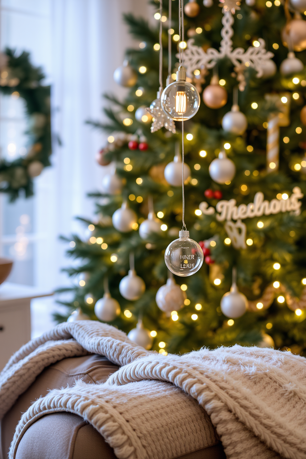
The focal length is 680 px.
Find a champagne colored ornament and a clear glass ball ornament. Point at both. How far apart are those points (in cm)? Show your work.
Champagne colored ornament: pixel (234, 300), depth: about 168.0 cm
Clear glass ball ornament: pixel (180, 98), depth: about 116.5 cm
Difference across the image: about 42.9 cm
Depth difference = 168.0 - 116.5 = 51.5 cm
Straight-line distance = sqrt(difference across the image^2 + depth difference^2) = sqrt(42.9^2 + 51.5^2) = 67.0 cm
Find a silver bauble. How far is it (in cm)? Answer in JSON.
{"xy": [170, 296], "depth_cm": 173.2}
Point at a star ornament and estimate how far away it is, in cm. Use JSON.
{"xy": [160, 119], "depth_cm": 130.7}
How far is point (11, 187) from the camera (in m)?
2.29
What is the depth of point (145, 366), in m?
1.00
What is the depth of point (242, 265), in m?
1.69
